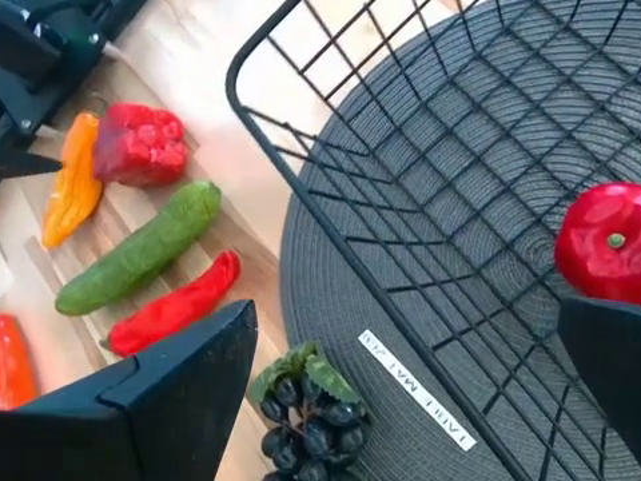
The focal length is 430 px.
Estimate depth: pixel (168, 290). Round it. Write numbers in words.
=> thirty-eight centimetres
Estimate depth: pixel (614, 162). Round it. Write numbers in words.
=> twenty-five centimetres
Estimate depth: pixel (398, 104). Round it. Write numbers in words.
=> thirty-two centimetres
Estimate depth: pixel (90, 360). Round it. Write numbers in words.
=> forty centimetres
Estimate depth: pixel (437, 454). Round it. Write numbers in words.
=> twenty-six centimetres
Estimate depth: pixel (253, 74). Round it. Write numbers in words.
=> thirty-eight centimetres
